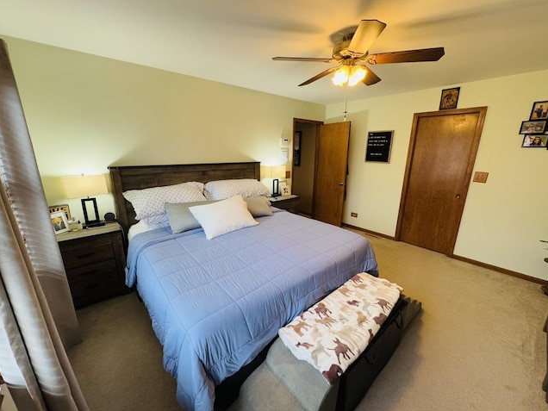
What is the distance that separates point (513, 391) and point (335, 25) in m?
2.69

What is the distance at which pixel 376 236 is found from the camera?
3843 millimetres

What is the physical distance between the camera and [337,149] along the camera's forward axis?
3.87 m

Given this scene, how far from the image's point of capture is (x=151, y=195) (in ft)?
7.35

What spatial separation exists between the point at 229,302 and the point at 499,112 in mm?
3569

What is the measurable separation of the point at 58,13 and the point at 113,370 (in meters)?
2.42

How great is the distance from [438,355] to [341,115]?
3.68 m

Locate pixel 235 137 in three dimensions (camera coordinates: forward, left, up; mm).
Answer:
(3143, 553, 981)

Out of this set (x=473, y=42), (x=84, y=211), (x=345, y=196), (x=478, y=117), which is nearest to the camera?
(x=473, y=42)

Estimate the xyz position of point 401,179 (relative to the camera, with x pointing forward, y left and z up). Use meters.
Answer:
(3.45, -2.03, 0.41)

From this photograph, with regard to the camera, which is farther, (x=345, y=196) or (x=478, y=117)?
(x=345, y=196)

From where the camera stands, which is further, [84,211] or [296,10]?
[84,211]

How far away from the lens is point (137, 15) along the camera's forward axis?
4.74 feet

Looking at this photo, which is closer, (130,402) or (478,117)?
(130,402)

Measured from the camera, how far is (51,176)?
2.03 m

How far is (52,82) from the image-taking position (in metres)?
1.92

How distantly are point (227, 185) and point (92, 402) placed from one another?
82.3 inches

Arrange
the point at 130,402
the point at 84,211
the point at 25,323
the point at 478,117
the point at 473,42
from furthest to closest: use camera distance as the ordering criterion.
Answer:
the point at 478,117 → the point at 84,211 → the point at 473,42 → the point at 130,402 → the point at 25,323

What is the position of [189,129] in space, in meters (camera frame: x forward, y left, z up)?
(2.73, 1.05, 0.95)

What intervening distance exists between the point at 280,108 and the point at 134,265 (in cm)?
298

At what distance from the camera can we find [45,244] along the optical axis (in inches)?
55.0

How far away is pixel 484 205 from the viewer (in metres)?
2.77

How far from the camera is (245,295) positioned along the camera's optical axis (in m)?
1.24
